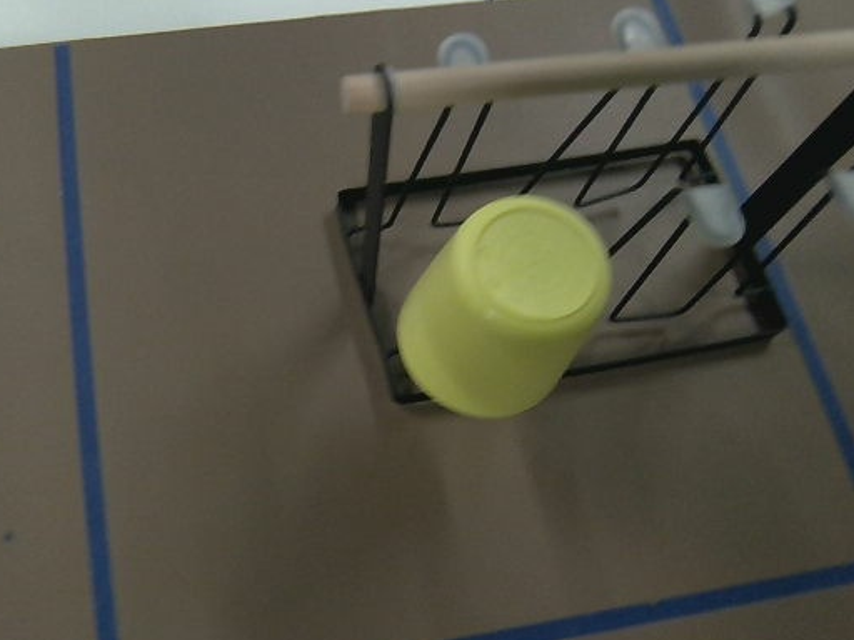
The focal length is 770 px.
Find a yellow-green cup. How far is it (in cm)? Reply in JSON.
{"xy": [504, 305], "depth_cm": 26.8}
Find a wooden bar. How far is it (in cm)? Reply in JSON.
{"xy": [601, 74], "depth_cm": 28.1}
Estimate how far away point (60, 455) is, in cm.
40.4
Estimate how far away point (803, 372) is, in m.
0.438
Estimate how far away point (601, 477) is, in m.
0.412
